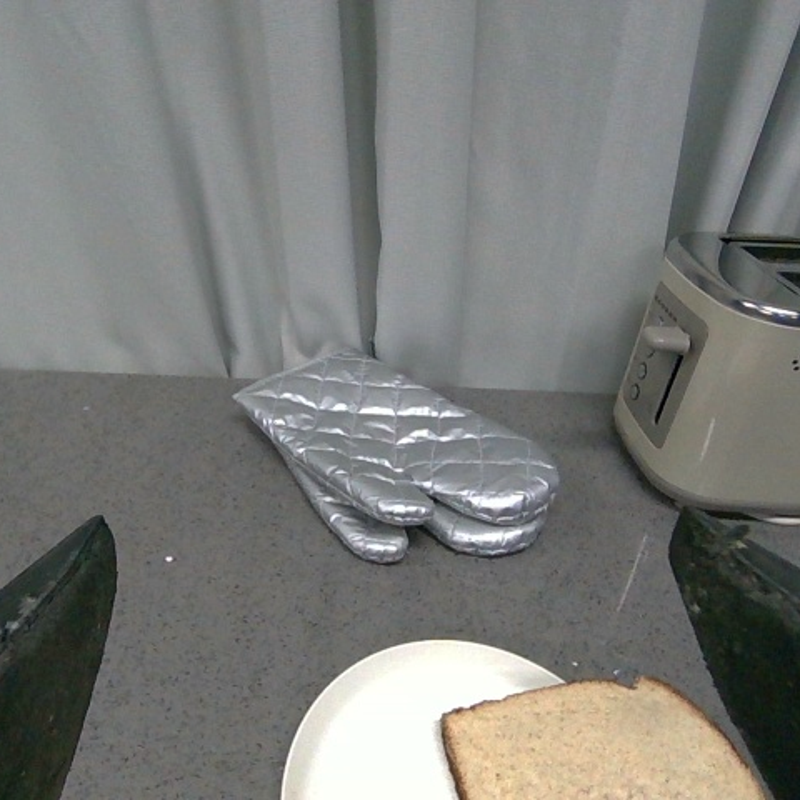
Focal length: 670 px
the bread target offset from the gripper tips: Right by 14.7 cm, down by 27.2 cm, forward by 14.4 cm.
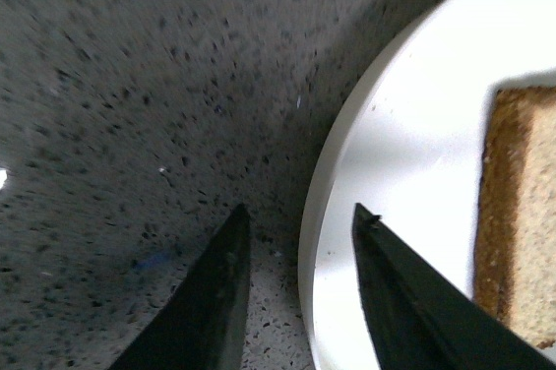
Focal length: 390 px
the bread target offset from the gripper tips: Right by 9.3 cm, down by 4.3 cm, forward by 3.2 cm.
